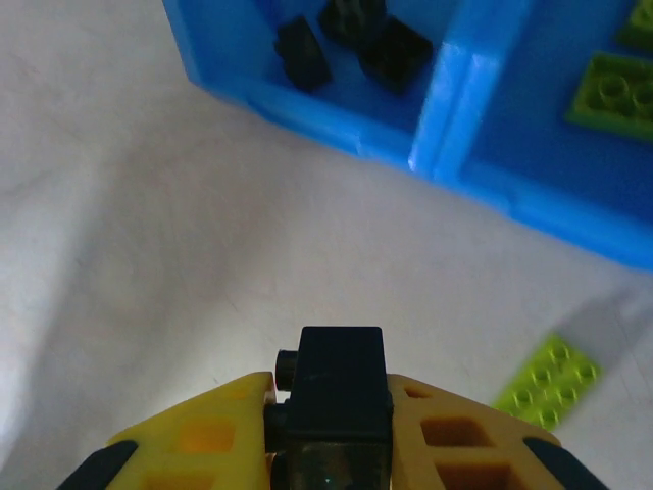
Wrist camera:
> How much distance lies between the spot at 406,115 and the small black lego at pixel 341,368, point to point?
Approximately 20.9 centimeters
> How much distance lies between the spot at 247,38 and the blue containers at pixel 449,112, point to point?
Approximately 15.5 centimeters
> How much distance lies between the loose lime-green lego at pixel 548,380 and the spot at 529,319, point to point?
Approximately 3.5 centimeters
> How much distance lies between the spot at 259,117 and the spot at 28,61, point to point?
Approximately 22.3 centimeters
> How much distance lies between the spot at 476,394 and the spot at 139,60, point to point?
Approximately 34.1 centimeters
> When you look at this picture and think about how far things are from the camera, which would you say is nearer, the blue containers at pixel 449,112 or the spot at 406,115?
The blue containers at pixel 449,112
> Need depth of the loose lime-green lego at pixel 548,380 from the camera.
Approximately 22.3 centimeters
